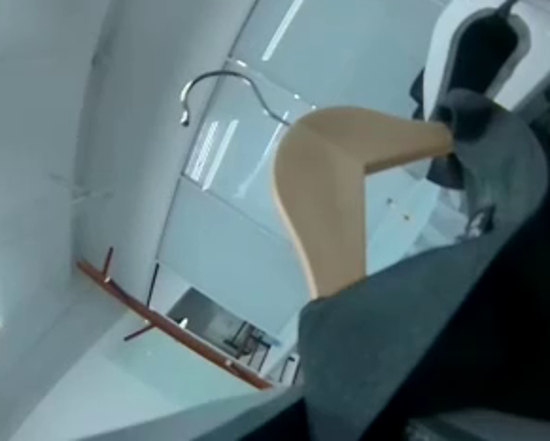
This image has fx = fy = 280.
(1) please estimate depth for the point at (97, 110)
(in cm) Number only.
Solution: 273.2
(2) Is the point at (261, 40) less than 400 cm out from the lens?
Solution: yes
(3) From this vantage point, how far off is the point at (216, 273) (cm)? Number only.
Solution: 304.4
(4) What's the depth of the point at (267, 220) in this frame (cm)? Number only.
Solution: 261.1
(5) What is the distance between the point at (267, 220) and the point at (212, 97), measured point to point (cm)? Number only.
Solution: 115.2
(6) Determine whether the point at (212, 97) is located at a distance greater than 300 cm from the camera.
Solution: no
